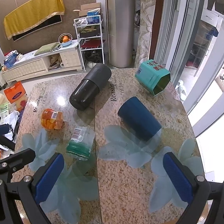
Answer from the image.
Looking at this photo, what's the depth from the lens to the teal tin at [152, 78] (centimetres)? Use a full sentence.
Along the camera's viewing axis, the teal tin at [152, 78] is 35.7 centimetres out.

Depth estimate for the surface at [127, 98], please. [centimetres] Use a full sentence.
The distance from the camera to the surface at [127, 98] is 41.5 centimetres.

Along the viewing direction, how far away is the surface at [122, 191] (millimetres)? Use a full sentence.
Along the camera's viewing axis, the surface at [122, 191] is 251 millimetres out.

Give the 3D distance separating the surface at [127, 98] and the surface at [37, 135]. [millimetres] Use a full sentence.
The surface at [37, 135] lies at a distance from the surface at [127, 98] of about 348 millimetres.

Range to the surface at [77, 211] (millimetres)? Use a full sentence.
From the viewpoint of this photo, the surface at [77, 211] is 220 millimetres away.

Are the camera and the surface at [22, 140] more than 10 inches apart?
Yep.

